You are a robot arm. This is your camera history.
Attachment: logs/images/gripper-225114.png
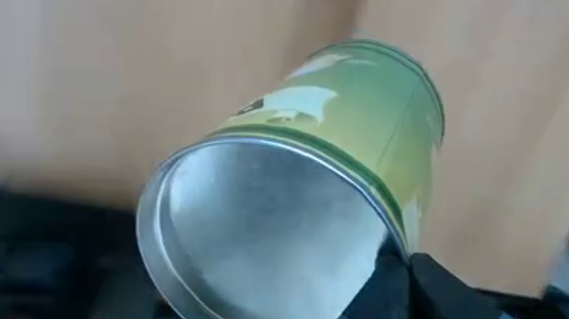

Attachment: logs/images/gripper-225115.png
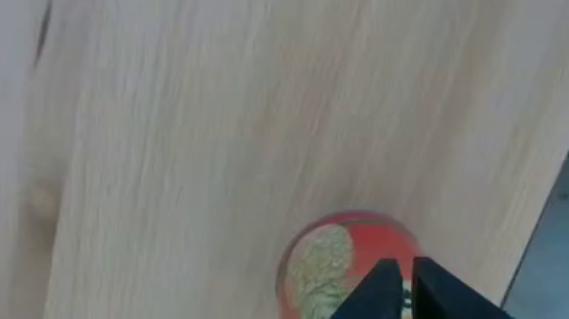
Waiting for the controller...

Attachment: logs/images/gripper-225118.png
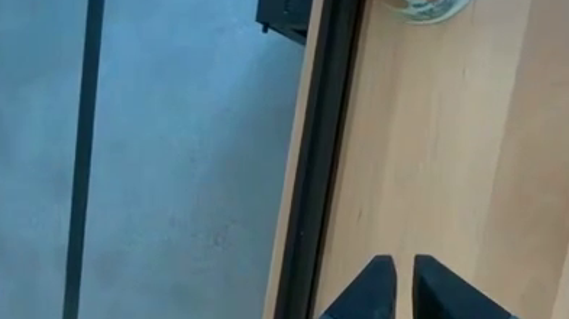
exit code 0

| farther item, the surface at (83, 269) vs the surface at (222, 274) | The surface at (83, 269). |
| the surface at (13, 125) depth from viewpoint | 1854 mm. |
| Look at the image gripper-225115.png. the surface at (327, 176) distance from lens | 193 mm. |
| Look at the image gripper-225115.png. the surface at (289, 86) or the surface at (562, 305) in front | The surface at (289, 86). |
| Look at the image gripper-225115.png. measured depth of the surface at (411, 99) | 184 mm. |
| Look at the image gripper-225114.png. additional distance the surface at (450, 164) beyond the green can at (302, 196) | 174 mm. |
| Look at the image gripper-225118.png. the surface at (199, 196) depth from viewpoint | 1438 mm. |
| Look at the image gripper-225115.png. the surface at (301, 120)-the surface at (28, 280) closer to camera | The surface at (301, 120). |
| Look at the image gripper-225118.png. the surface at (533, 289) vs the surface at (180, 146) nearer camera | The surface at (533, 289). |
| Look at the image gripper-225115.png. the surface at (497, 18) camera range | 177 mm. |
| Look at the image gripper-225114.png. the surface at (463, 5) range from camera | 263 mm. |
